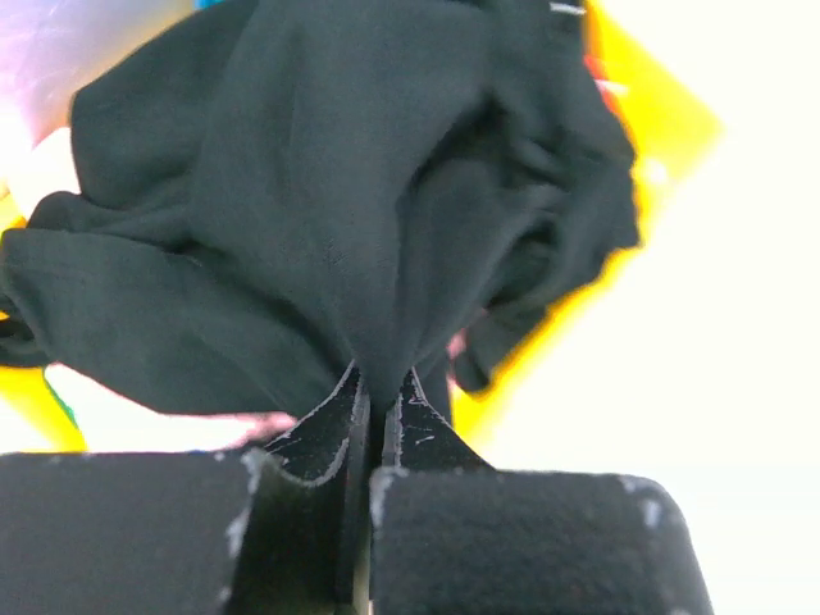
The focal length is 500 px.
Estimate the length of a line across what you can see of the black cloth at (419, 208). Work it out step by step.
Real size ≈ 25.9 cm
Edge pixels: (37, 208), (633, 208)
Size in the image = 633 - 37 = 596 px
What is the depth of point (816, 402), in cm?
32.2
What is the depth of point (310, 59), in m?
0.160
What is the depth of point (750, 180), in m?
0.297
